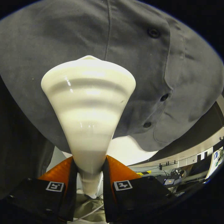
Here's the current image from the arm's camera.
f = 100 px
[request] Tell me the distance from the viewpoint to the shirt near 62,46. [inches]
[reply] The camera is 3.3 inches from the shirt near 62,46.
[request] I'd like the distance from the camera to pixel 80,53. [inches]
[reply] 3.7 inches from the camera.
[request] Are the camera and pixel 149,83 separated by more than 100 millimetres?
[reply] yes
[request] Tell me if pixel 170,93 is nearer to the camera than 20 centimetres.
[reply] yes
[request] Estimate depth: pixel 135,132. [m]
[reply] That's 0.205 metres.
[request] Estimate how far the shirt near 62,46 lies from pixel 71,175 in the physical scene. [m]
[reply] Roughly 0.163 metres in a straight line.
